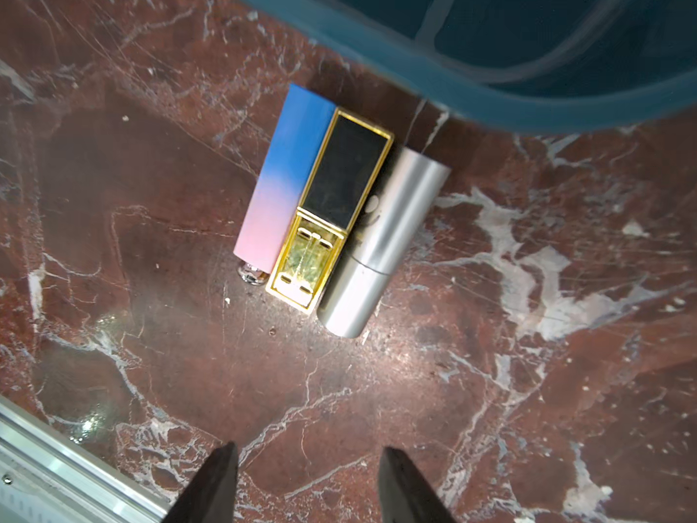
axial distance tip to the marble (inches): 2.0
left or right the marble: right
